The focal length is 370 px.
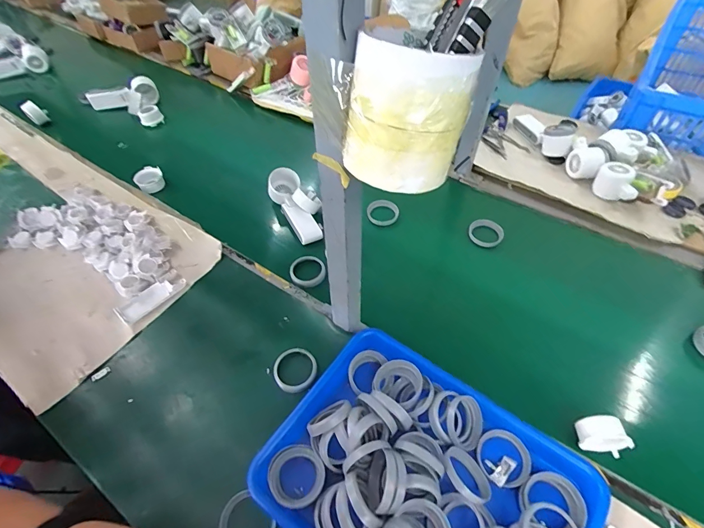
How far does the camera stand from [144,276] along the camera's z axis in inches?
24.37

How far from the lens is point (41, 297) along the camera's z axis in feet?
2.070

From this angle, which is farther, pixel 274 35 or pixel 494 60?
pixel 274 35

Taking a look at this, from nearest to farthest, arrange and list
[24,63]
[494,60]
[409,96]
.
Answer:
[409,96], [494,60], [24,63]

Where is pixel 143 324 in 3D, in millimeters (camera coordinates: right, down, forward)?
(-328, 95, 583)

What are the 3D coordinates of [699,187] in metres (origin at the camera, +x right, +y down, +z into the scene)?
(0.711, -0.156, 0.760)

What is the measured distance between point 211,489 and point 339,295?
0.880 ft

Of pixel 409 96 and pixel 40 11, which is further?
pixel 40 11

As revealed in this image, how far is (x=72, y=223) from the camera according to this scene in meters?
0.712

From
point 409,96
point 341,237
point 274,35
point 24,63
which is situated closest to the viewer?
point 409,96

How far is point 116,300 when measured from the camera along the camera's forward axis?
60.2 cm

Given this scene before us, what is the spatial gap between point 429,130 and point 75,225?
2.448 ft

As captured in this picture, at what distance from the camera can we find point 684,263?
0.636m

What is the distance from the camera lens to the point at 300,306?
0.587 metres

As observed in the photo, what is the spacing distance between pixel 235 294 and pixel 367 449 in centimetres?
33.7

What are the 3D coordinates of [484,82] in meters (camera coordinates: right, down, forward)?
(0.223, -0.308, 0.628)

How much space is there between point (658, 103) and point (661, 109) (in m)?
0.015

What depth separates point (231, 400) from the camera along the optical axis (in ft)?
1.682

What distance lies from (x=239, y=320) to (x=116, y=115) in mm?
913

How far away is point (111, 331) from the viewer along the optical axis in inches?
22.93

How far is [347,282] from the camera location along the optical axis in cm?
44.4

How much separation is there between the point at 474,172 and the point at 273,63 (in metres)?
0.635

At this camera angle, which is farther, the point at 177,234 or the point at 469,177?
the point at 469,177
